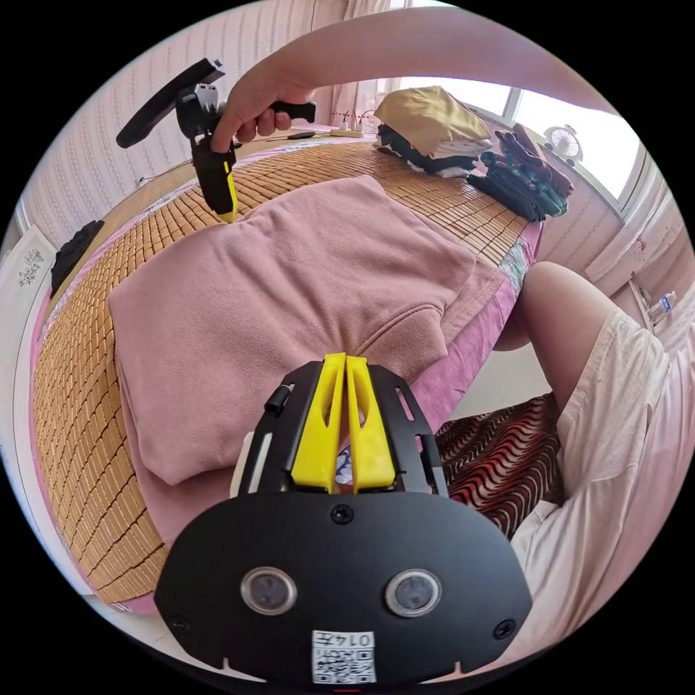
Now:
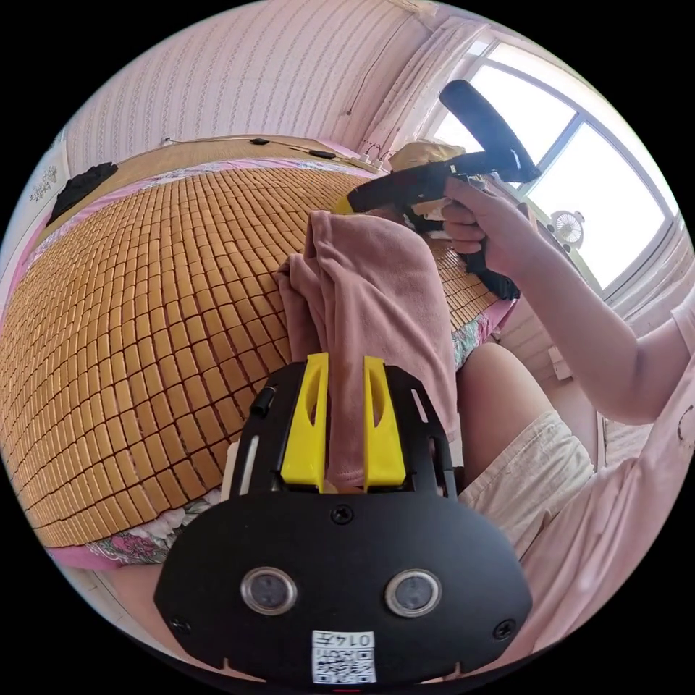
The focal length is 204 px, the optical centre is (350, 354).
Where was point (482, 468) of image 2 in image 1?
[573, 384]
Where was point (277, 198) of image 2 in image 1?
[280, 179]
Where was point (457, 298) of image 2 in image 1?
[493, 226]
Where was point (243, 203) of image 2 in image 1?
[249, 192]
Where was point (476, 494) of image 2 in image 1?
[574, 409]
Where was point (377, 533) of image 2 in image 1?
on the gripper
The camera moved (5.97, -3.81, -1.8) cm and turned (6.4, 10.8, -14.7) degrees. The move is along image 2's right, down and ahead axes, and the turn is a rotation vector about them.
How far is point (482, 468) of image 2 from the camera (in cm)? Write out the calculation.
Same point in image 1: (573, 384)
Lens distortion: too large to triangulate
Depth by eye ~ 27.3 cm
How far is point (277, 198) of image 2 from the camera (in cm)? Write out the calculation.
Same point in image 1: (280, 179)
Lens distortion: too large to triangulate
Depth by eye ~ 48.0 cm
